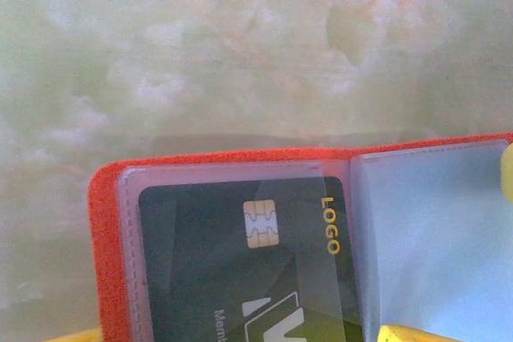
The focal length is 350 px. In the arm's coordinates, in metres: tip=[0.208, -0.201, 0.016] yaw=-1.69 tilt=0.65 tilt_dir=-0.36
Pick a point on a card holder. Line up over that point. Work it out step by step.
Card holder: pixel (109, 267)
Going straight down, the gripper lands at: (253, 321)
Offset right in the picture ≈ -0.035 m
Offset up in the picture ≈ 0.015 m
Picture right, in the arm's axes = (cos(yaw), sin(yaw)) = (cos(-1.69), sin(-1.69)) = (-0.119, -0.993)
Picture up, in the arm's axes = (-sin(yaw), cos(yaw)) = (0.993, -0.119)
Move = offset right * picture right + offset up * picture up = -0.035 * (-0.119, -0.993) + 0.015 * (0.993, -0.119) = (0.019, 0.033) m
New position = tip + move = (0.208, -0.201) + (0.019, 0.033) = (0.227, -0.168) m
Length of the move = sqrt(0.019^2 + 0.033^2) = 0.038 m
Lined up before the move (within 0.02 m)? 0.038 >= 0.02, so no
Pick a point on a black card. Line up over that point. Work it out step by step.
Black card: pixel (233, 283)
Going straight down, the gripper lands at: (253, 321)
Offset right in the picture ≈ -0.008 m
Offset up in the picture ≈ 0.011 m
Picture right, in the arm's axes = (cos(yaw), sin(yaw)) = (cos(-1.69), sin(-1.69)) = (-0.119, -0.993)
Picture up, in the arm's axes = (-sin(yaw), cos(yaw)) = (0.993, -0.119)
Move = offset right * picture right + offset up * picture up = -0.008 * (-0.119, -0.993) + 0.011 * (0.993, -0.119) = (0.012, 0.007) m
New position = tip + move = (0.208, -0.201) + (0.012, 0.007) = (0.220, -0.194) m
Length of the move = sqrt(0.012^2 + 0.007^2) = 0.014 m
Lined up before the move (within 0.02 m)? 0.014 < 0.02, so yes
